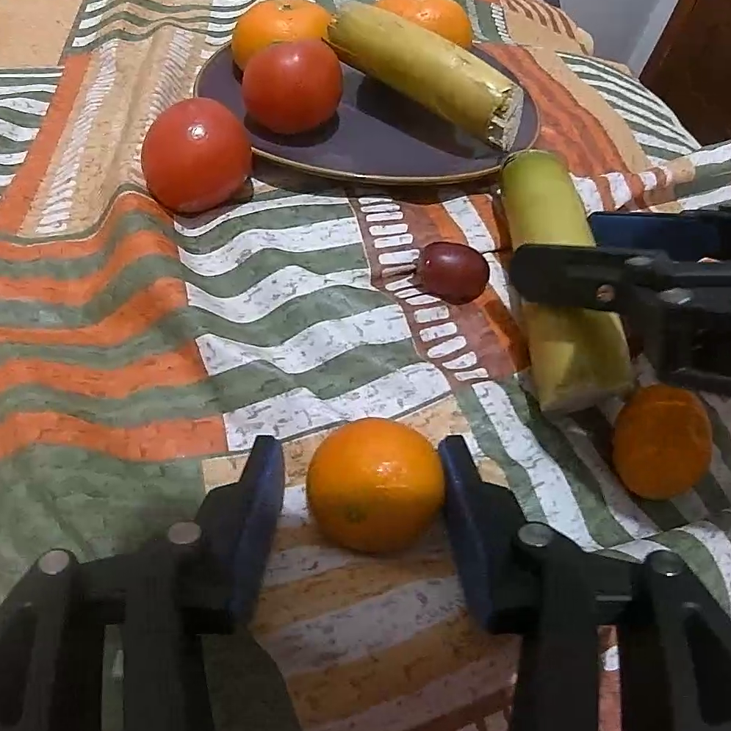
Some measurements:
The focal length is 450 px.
Input: To give the red round fruit @ (x=196, y=153) more sideways clearance from the orange @ (x=375, y=474), which way should the red round fruit @ (x=196, y=153) be slid in the image, left or right?
Output: left
Input: To drag the striped patchwork cloth @ (x=16, y=361) away from the centre of the photo, which way should it be pulled, right or left?
Output: left
Input: A bar sliding in from the right side of the image would reach which one last, the red round fruit @ (x=196, y=153) or the orange @ (x=375, y=474)?
Output: the red round fruit
